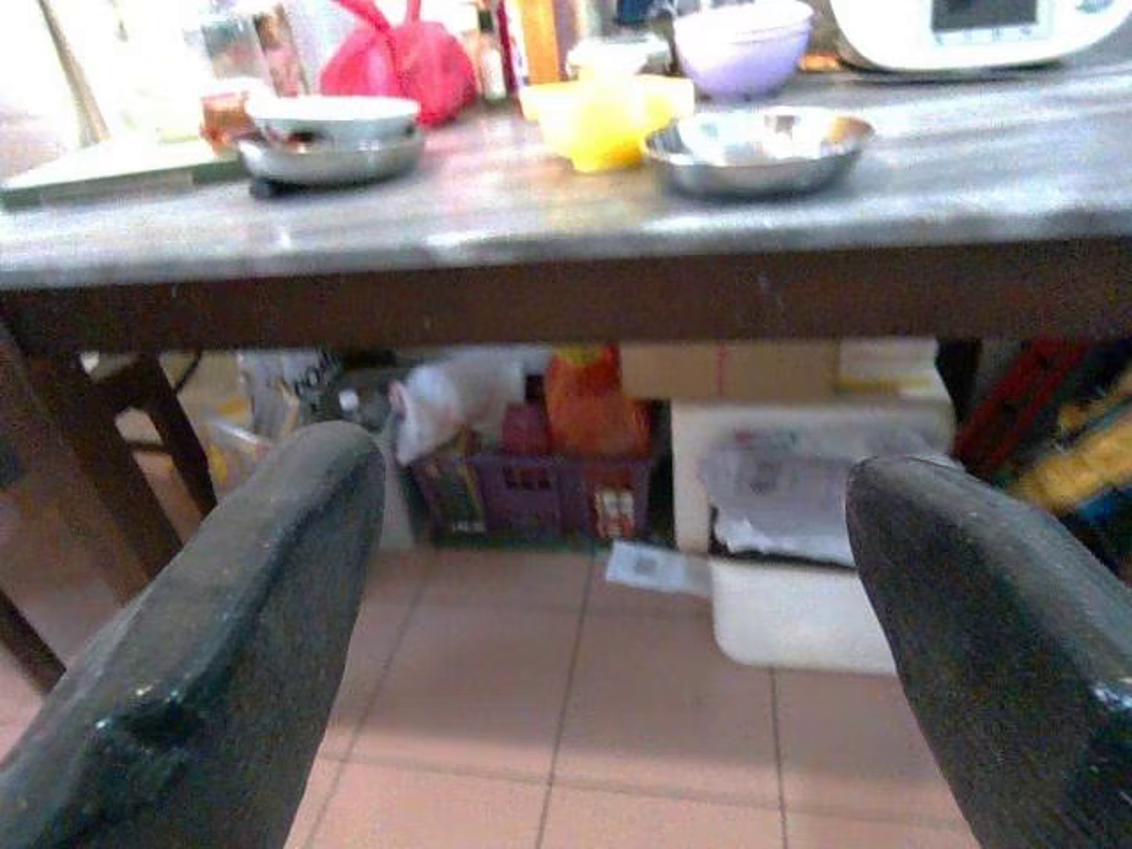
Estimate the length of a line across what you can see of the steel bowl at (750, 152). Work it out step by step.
Physical size ≈ 13.4 cm
Endpoints: (646, 157), (864, 148)
Size in pixels = √((864 - 646)² + (157 - 148)²) = 218 px
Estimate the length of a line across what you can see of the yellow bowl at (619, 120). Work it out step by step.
Physical size ≈ 11.5 cm
Endpoints: (541, 132), (692, 110)
Size in pixels = √((692 - 541)² + (132 - 110)²) = 153 px
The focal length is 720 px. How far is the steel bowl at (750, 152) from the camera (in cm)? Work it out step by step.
Depth = focal length · physical size / size in pixels = 720 · 13.4 / 218 = 44.3 cm
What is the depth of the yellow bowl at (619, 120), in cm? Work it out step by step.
Depth = focal length · physical size / size in pixels = 720 · 11.5 / 153 = 54.1 cm
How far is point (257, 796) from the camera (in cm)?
6.5
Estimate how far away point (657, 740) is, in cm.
92.8
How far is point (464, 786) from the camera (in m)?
0.908
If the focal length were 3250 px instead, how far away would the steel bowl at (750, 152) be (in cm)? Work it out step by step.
Depth = focal length · physical size / size in pixels = 3250 · 13.4 / 218 = 199.8 cm
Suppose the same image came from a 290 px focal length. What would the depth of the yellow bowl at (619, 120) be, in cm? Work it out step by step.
Depth = focal length · physical size / size in pixels = 290 · 11.5 / 153 = 21.8 cm
